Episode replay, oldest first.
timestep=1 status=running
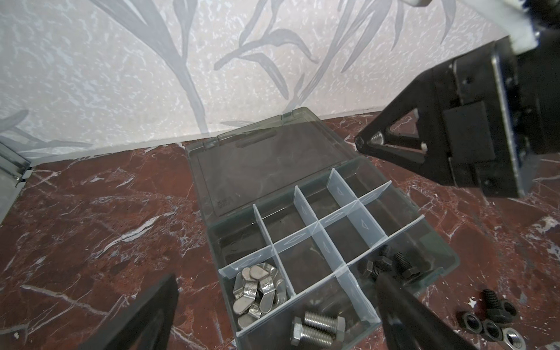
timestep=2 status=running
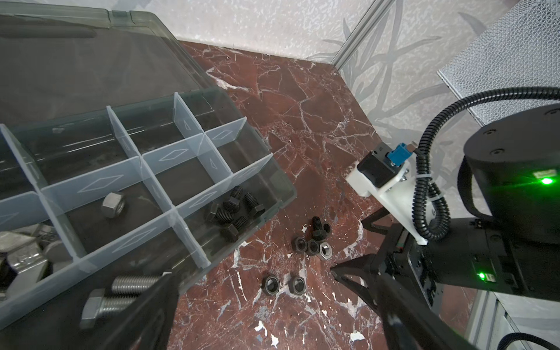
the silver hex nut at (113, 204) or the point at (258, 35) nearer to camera the silver hex nut at (113, 204)
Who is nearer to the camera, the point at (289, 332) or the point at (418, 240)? the point at (418, 240)
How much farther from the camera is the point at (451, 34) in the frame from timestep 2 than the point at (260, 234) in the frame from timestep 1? 14.9 cm
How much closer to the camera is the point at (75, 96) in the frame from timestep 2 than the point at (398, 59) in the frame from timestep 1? 21.4 cm
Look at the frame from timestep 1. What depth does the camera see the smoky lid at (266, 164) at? around 40.9 cm
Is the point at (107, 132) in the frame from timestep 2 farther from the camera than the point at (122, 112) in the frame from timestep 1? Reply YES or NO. NO
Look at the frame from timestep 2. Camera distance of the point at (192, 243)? around 19.2 cm
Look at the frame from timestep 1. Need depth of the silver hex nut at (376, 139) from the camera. around 17.5 cm
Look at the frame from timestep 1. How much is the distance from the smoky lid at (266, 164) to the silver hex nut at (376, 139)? around 26.0 cm
